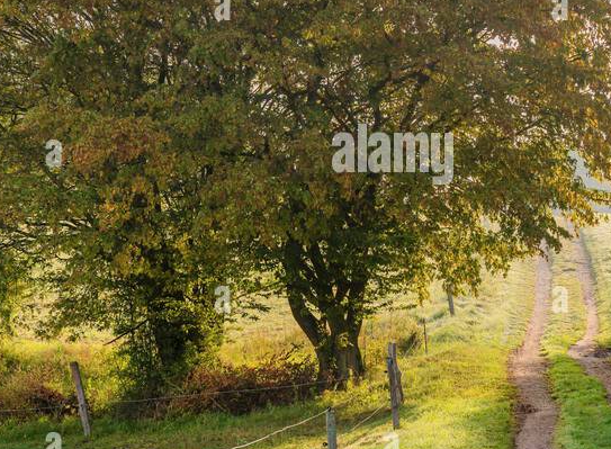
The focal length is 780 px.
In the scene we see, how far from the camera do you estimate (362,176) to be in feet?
70.9

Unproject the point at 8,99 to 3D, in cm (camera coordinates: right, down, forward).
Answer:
(-852, -366, 2368)

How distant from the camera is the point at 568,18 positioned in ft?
68.2

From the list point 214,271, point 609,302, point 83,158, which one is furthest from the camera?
point 609,302

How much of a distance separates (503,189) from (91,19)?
12038 millimetres

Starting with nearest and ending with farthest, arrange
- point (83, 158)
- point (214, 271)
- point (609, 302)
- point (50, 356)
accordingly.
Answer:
point (83, 158), point (214, 271), point (50, 356), point (609, 302)

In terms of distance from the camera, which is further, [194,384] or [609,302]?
[609,302]

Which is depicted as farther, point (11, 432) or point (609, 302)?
point (609, 302)

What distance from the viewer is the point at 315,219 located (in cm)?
2060

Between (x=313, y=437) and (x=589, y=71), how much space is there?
12108 mm

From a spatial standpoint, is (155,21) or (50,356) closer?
(155,21)

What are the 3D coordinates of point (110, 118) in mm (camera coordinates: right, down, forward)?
(-4525, -2518, 18996)

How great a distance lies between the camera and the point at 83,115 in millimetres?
19262

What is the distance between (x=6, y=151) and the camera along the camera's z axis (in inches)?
889

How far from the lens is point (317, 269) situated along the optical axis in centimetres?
2487

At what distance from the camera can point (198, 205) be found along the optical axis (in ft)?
70.3

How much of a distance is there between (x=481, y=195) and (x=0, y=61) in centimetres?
1432

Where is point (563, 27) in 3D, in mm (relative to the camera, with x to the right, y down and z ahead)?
(7156, -5461, 20761)

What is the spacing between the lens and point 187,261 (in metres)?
22.2

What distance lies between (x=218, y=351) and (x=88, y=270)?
735cm

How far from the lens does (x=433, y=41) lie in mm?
19369

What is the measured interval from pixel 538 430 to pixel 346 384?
7.46m

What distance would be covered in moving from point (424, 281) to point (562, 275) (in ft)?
119
